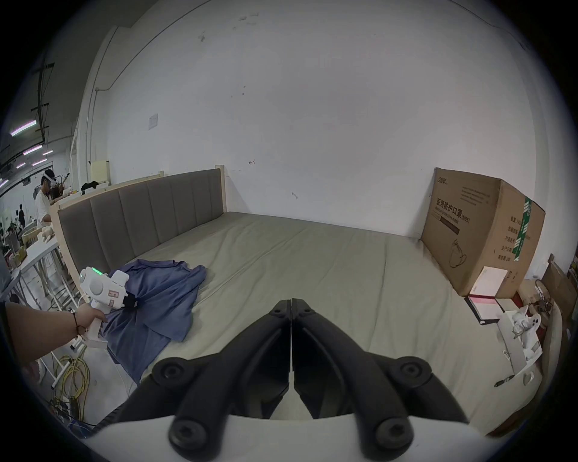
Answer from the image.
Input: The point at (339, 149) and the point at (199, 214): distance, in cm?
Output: 101 cm.
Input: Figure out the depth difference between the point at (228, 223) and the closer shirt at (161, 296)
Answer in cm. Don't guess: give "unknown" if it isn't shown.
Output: 67 cm.
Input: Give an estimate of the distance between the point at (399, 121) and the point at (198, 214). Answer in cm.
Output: 144 cm.
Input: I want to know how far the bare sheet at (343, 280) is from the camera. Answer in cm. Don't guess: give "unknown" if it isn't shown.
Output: 58 cm.
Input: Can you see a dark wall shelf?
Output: No.
